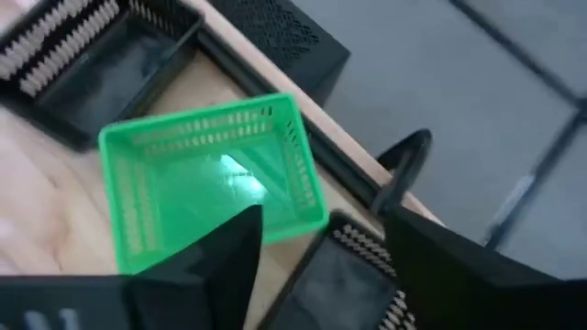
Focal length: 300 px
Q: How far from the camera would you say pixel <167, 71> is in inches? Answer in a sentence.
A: The camera depth at pixel <167, 71> is 10.7 inches.
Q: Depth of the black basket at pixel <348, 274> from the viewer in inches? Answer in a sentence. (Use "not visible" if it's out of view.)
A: The black basket at pixel <348, 274> sits 10.7 inches from the camera.
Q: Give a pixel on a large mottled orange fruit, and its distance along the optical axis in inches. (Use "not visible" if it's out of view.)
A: not visible
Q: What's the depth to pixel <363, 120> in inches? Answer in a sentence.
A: Pixel <363, 120> has a depth from the camera of 44.5 inches.
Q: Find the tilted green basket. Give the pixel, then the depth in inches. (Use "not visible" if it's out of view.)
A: <211, 174>, 11.0 inches
